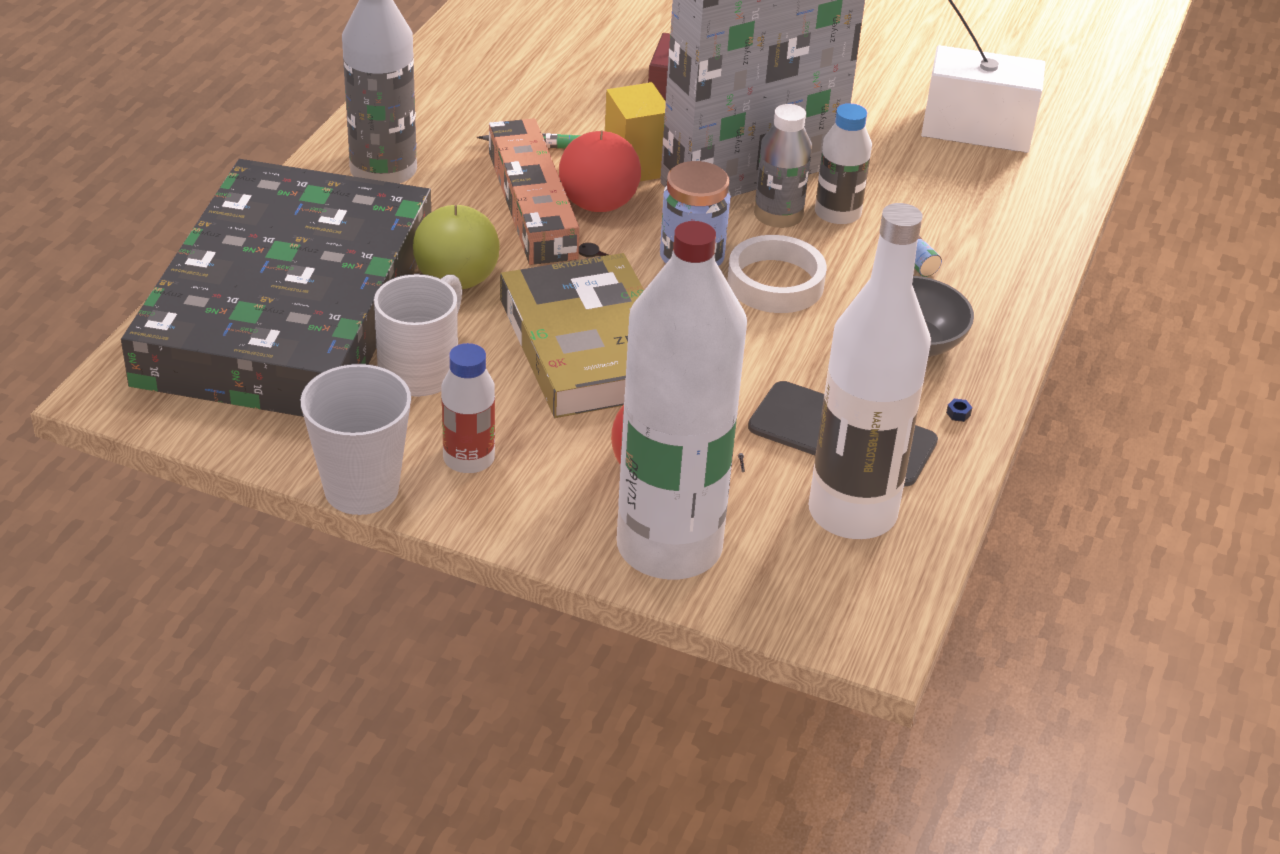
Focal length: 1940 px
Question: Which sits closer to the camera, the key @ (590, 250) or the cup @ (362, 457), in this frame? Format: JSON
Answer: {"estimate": "cup"}

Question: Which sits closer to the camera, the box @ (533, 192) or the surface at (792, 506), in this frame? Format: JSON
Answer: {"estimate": "surface at (792, 506)"}

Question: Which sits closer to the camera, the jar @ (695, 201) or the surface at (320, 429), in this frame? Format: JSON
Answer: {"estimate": "surface at (320, 429)"}

